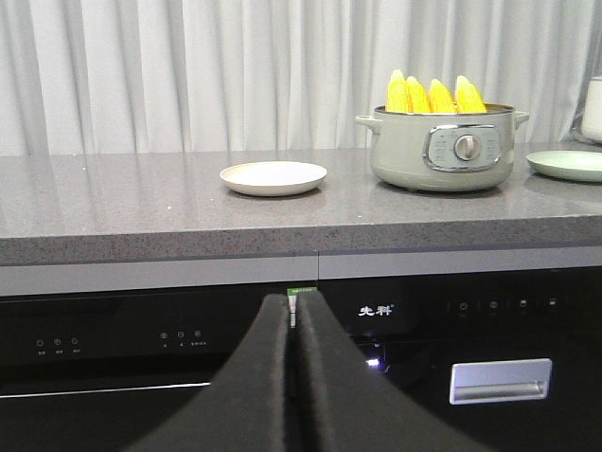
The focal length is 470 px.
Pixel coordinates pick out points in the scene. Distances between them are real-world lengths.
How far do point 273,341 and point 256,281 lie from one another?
0.593m

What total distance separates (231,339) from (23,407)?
31.6cm

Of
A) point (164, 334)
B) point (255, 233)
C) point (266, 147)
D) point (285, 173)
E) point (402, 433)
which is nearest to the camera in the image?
point (402, 433)

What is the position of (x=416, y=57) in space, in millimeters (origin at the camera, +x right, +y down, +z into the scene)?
(295, -433, 1207)

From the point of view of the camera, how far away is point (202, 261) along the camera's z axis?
0.661m

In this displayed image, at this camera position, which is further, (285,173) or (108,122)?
(108,122)

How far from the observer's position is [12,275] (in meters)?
0.640

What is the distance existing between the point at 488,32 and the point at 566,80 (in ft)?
0.836

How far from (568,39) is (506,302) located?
33.97 inches

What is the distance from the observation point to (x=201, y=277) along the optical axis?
0.669 metres

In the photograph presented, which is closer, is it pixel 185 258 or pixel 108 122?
pixel 185 258

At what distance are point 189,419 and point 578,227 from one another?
739 mm

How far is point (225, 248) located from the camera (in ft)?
2.140

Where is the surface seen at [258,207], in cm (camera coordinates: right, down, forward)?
(-6.6, -3.0, 73.9)

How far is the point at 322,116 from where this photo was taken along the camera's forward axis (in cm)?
123.6

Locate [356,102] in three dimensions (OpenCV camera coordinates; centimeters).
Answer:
(14.5, -32.2, 122.6)

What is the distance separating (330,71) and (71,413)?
3.045 feet

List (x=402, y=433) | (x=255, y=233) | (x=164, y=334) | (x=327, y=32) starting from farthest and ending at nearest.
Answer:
1. (x=327, y=32)
2. (x=164, y=334)
3. (x=255, y=233)
4. (x=402, y=433)

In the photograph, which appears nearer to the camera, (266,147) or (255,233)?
(255,233)

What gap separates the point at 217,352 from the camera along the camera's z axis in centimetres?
71.3

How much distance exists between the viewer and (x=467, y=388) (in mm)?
771

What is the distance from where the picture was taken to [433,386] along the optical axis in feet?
2.508

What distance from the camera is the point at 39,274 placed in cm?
64.3
